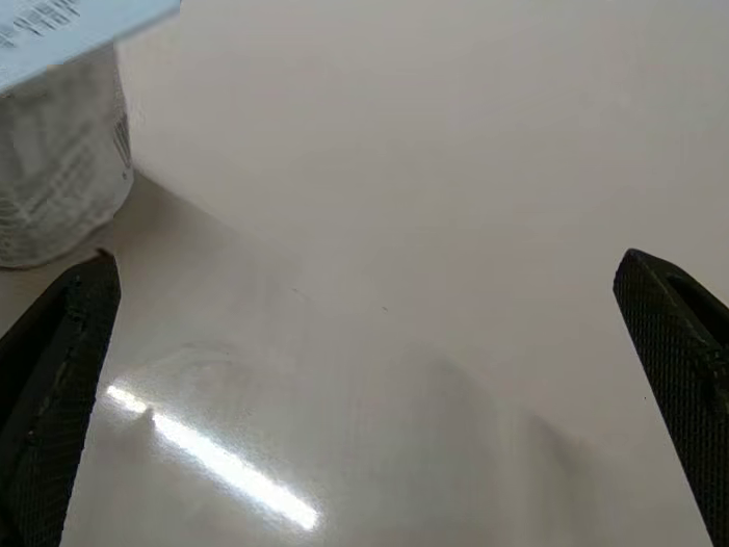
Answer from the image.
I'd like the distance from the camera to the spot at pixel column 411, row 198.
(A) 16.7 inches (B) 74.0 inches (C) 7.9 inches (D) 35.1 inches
C
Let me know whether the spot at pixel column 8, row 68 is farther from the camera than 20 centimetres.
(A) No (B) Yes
A
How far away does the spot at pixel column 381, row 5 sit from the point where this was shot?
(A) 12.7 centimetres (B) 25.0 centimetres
B
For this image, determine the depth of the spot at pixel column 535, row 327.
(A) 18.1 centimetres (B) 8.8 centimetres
A
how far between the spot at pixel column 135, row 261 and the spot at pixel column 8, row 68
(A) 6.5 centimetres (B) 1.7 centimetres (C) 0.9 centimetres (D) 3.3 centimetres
A
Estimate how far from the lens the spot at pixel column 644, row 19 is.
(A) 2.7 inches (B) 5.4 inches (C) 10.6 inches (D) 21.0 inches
C
